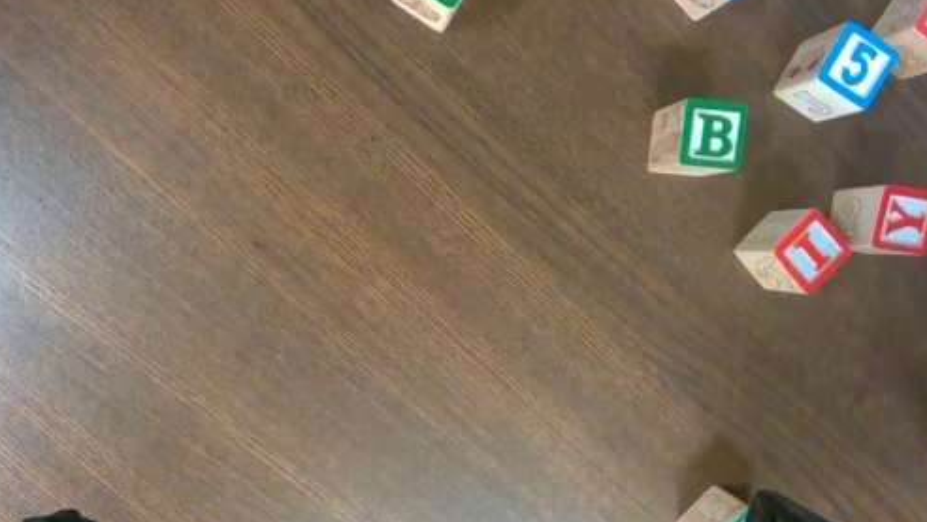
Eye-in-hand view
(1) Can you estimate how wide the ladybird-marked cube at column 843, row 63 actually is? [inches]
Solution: 1.7 inches
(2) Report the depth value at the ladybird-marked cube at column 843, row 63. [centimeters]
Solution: 27.8 centimeters
